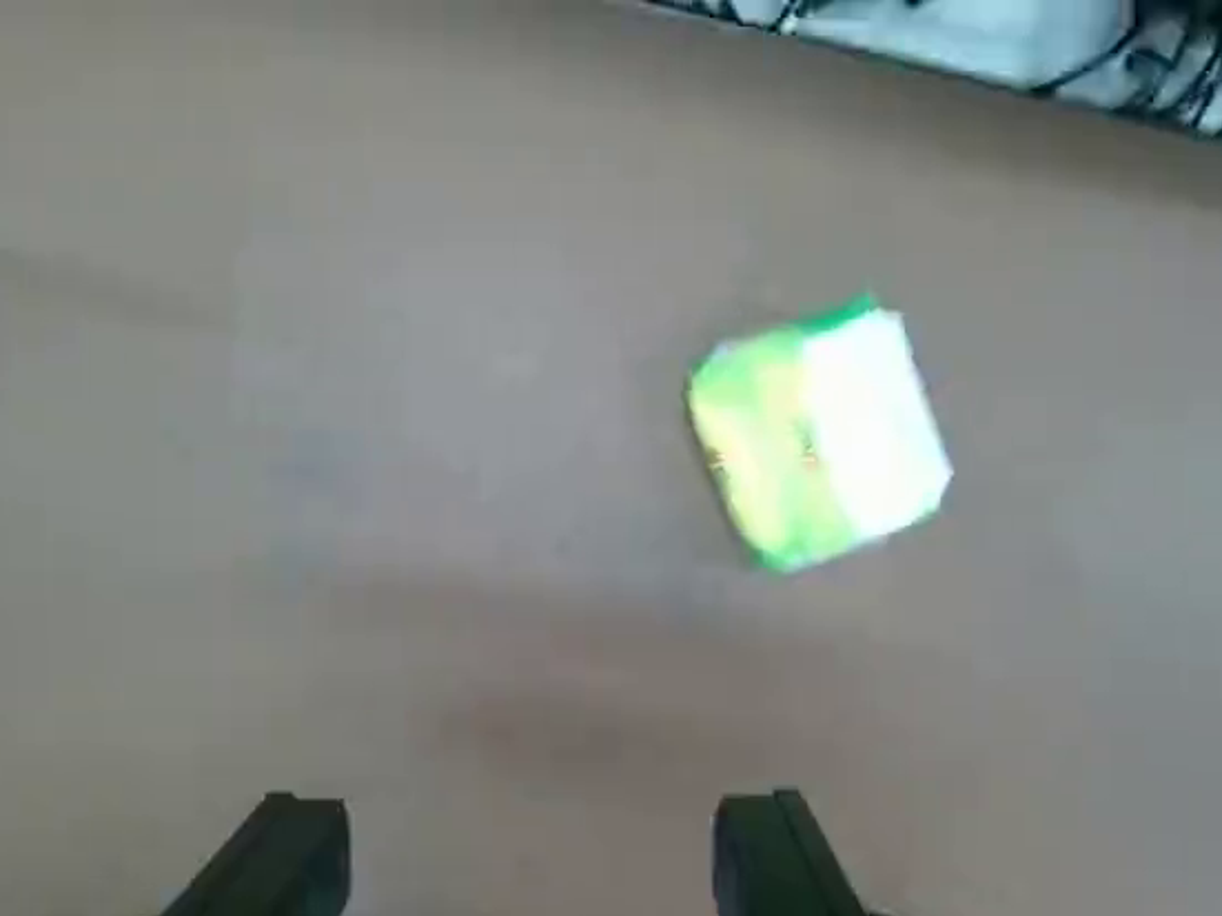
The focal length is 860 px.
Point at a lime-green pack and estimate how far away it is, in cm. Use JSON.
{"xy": [821, 438], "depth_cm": 45.3}
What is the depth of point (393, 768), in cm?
51.6
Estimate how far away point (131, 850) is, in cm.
50.8
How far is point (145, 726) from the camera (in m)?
0.504
